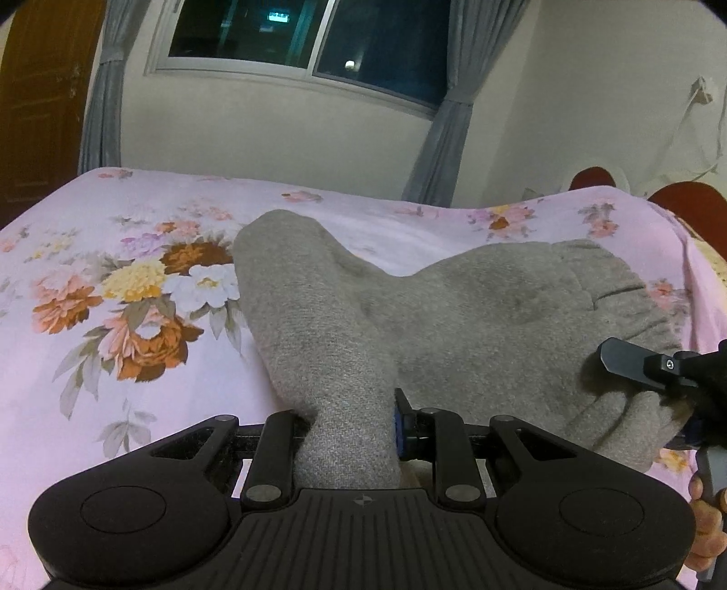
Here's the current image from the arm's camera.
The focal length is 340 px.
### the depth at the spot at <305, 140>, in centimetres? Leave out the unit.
161

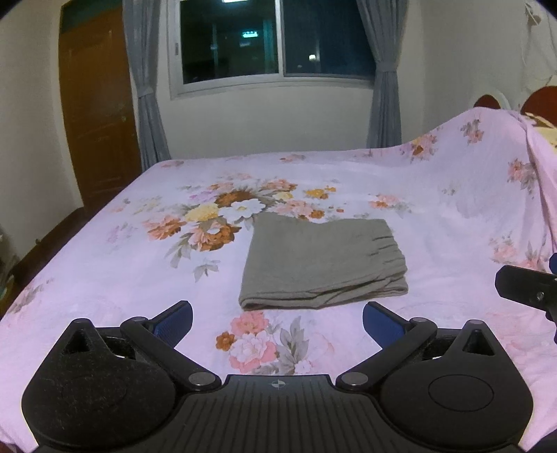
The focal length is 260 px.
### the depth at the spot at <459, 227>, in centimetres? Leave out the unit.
59

